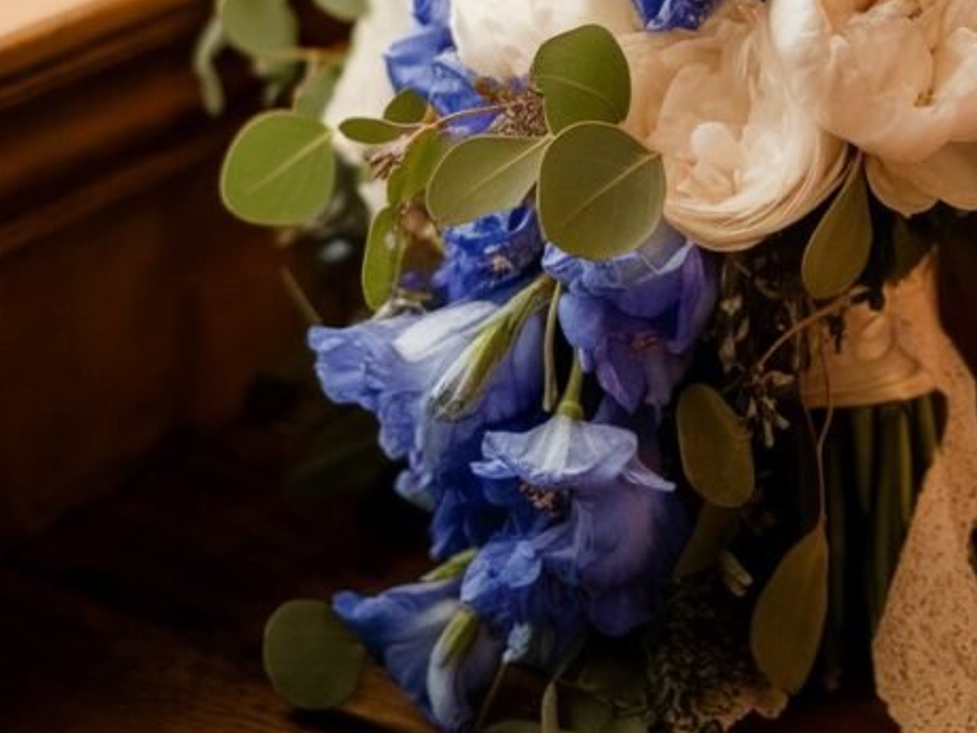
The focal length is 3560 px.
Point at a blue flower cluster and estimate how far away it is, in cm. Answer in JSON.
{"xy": [516, 462], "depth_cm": 94.7}
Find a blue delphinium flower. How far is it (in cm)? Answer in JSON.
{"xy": [575, 534], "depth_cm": 96.2}
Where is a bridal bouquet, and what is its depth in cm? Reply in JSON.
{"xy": [744, 147], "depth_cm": 93.2}
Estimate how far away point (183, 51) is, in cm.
112.1
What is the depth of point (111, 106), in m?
1.093
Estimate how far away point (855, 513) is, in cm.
103.4
